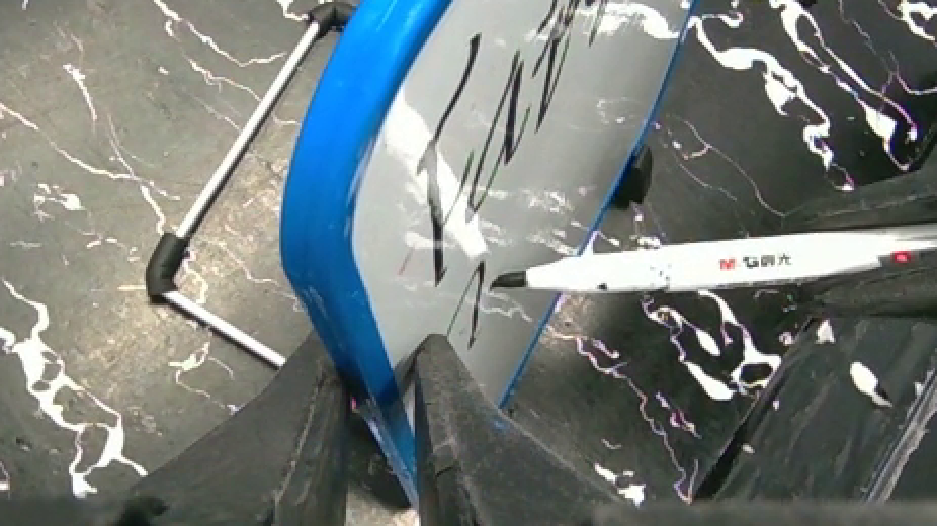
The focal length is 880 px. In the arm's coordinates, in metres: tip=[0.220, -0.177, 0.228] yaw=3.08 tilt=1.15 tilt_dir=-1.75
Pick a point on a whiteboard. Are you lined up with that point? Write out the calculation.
Whiteboard: pixel (488, 90)
Spot straight below the gripper: (378, 343)
Offset right in the picture ≈ 0.002 m
Offset up in the picture ≈ 0.023 m
Picture right, in the arm's axes = (cos(yaw), sin(yaw)) = (cos(3.08), sin(3.08)) = (-0.998, 0.062)
Picture up, in the arm's axes = (-sin(yaw), cos(yaw)) = (-0.062, -0.998)
Move = offset right × picture right + offset up × picture up = 0.002 × (-0.998, 0.062) + 0.023 × (-0.062, -0.998) = (-0.003, -0.023) m
Goal = tip + move = (0.220, -0.177) + (-0.003, -0.023) = (0.217, -0.200) m
Length of the move = √((-0.003)² + (-0.023)²) = 0.023 m
Lined up (within 0.02 m)? 0.023 ≥ 0.02, so no
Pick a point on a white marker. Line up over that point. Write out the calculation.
White marker: pixel (751, 261)
Spot straight below the gripper: (378, 343)
Offset right in the picture ≈ 0.082 m
Offset up in the picture ≈ 0.020 m
Picture right, in the arm's axes = (cos(yaw), sin(yaw)) = (cos(3.08), sin(3.08)) = (-0.998, 0.062)
Picture up, in the arm's axes = (-sin(yaw), cos(yaw)) = (-0.062, -0.998)
Move = offset right × picture right + offset up × picture up = 0.082 × (-0.998, 0.062) + 0.020 × (-0.062, -0.998) = (-0.083, -0.015) m
Goal = tip + move = (0.220, -0.177) + (-0.083, -0.015) = (0.137, -0.192) m
Length of the move = √((-0.083)² + (-0.015)²) = 0.084 m
Lined up before moving (within 0.02 m)? 0.084 ≥ 0.02, so no
